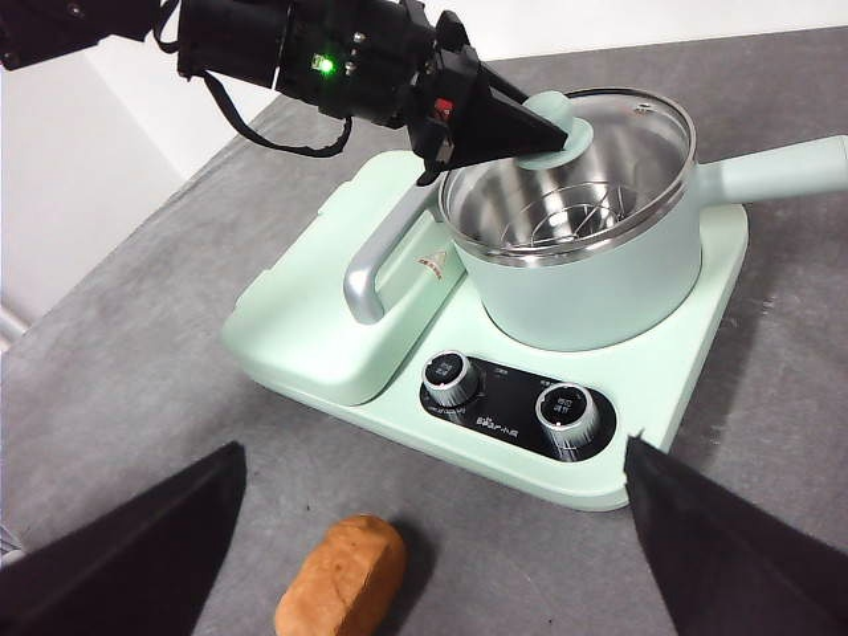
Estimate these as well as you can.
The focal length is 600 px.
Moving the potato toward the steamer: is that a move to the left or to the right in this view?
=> Right.
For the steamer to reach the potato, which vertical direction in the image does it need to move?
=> Down.
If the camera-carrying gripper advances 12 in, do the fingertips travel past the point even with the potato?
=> Yes.
